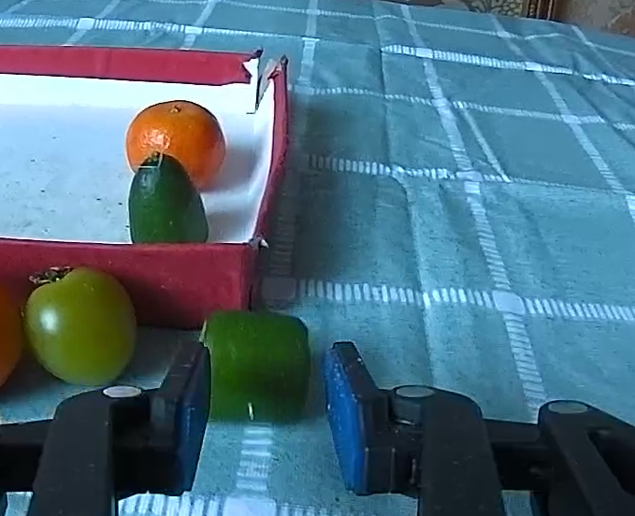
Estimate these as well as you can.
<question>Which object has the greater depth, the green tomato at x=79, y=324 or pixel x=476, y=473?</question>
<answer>The green tomato at x=79, y=324 lies farther out.</answer>
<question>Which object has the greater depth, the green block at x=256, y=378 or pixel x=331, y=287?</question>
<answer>Pixel x=331, y=287 lies farther out.</answer>
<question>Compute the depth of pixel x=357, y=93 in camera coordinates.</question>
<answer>44 cm from the camera.</answer>
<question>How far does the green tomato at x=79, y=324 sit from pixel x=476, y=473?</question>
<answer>My estimate is 14 cm.</answer>
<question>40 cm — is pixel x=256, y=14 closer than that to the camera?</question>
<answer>nope</answer>
